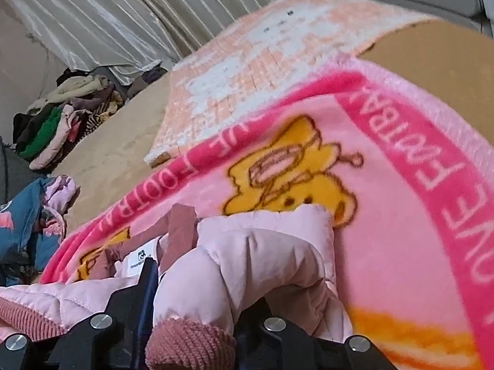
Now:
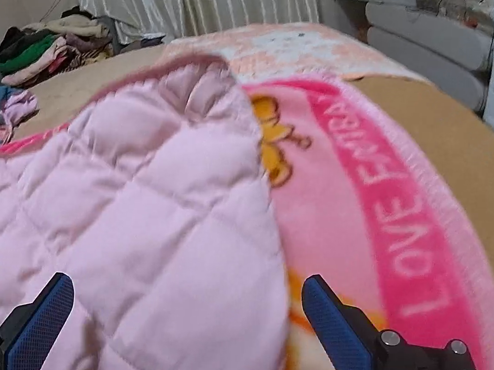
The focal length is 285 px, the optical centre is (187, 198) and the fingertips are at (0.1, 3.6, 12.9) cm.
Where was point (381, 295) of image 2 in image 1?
[465, 312]
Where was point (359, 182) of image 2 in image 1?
[422, 190]
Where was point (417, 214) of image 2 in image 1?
[484, 207]
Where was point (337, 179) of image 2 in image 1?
[402, 195]
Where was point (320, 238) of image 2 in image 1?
[403, 271]
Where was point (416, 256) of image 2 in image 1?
[490, 256]
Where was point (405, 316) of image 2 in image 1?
[489, 325]
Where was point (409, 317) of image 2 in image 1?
[492, 325]
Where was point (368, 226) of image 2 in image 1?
[442, 241]
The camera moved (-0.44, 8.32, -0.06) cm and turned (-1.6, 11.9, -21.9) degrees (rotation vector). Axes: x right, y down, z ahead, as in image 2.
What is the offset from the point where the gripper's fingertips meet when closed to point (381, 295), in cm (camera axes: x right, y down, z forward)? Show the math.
Match in image 1: (465, 312)
Lens distortion: too large to triangulate
Depth ≈ 16.9 cm
Right of the camera ≈ 14.6 cm
Down from the camera ≈ 7.3 cm
Offset = (right, down, depth) − fingertips = (14.6, 7.3, 16.9) − (0.1, 3.6, 12.9) = (14.5, 3.7, 4.0) cm
Is that point where the fingertips would close? no
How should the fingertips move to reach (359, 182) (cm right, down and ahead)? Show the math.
Match in image 1: (422, 190)
Lens distortion: too large to triangulate
Depth ≈ 26.0 cm
Right of the camera ≈ 18.0 cm
Down from the camera ≈ -1.8 cm
Offset = (right, down, depth) − fingertips = (18.0, -1.8, 26.0) − (0.1, 3.6, 12.9) = (17.9, -5.4, 13.1) cm
Is that point where the fingertips would close? no
